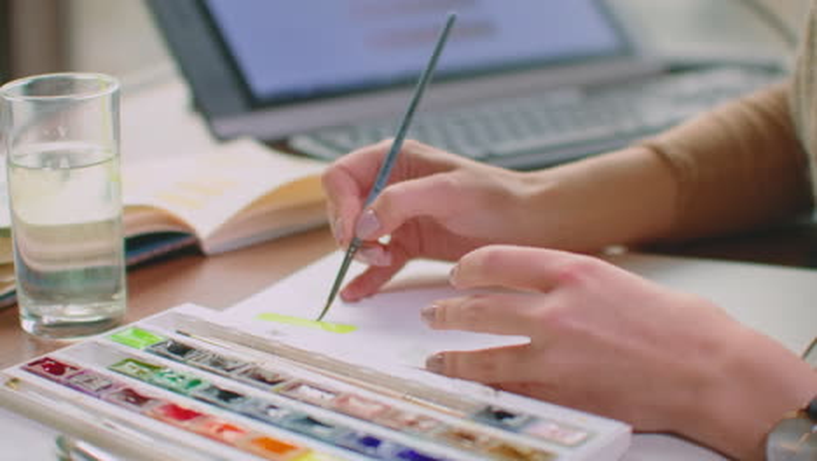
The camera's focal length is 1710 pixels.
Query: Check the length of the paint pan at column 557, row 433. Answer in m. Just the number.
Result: 0.026
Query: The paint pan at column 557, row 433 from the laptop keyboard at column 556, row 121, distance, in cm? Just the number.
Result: 43.1
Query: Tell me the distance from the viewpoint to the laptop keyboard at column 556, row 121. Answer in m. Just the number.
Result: 1.097
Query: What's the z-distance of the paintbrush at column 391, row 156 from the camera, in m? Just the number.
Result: 0.878
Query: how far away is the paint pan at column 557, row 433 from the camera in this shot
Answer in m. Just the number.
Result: 0.696
